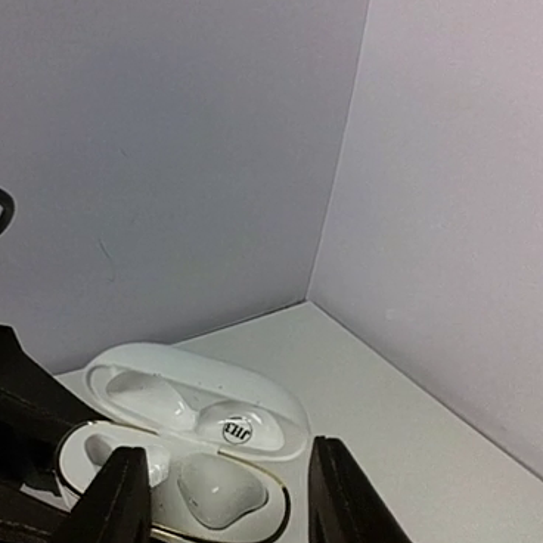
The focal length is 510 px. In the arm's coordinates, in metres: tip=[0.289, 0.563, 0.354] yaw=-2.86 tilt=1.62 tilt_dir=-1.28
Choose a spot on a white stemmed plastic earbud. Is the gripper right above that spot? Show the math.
White stemmed plastic earbud: at (222, 490)
Spot straight below the gripper: (220, 481)
Error right in the image ~ 0.001 m
Error up in the image ~ -0.001 m
Image right, in the arm's axes = (cos(yaw), sin(yaw)) = (cos(-2.86), sin(-2.86)) = (-0.961, -0.278)
Image up, in the arm's axes = (-sin(yaw), cos(yaw)) = (0.278, -0.961)
Move = error right * image right + error up * image up = 0.001 * (-0.961, -0.278) + (-0.001) * (0.278, -0.961) = (-0.001, 0.001) m
Goal = tip + move = (0.289, 0.563) + (-0.001, 0.001) = (0.288, 0.564) m
Distance to move = sqrt((-0.001)**2 + 0.001**2) = 0.001 m
Lined up (within 0.02 m)? 0.001 < 0.02, so yes
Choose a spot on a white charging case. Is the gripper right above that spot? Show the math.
White charging case: at (179, 403)
Spot straight below the gripper: (220, 481)
Error right in the image ~ -0.010 m
Error up in the image ~ 0.017 m
Image right, in the arm's axes = (cos(yaw), sin(yaw)) = (cos(-2.86), sin(-2.86)) = (-0.961, -0.278)
Image up, in the arm's axes = (-sin(yaw), cos(yaw)) = (0.278, -0.961)
Move = error right * image right + error up * image up = -0.010 * (-0.961, -0.278) + 0.017 * (0.278, -0.961) = (0.014, -0.014) m
Goal = tip + move = (0.289, 0.563) + (0.014, -0.014) = (0.303, 0.549) m
Distance to move = sqrt(0.014**2 + (-0.014)**2) = 0.01980 m
Lined up (within 0.02 m)? 0.01980 < 0.02, so yes
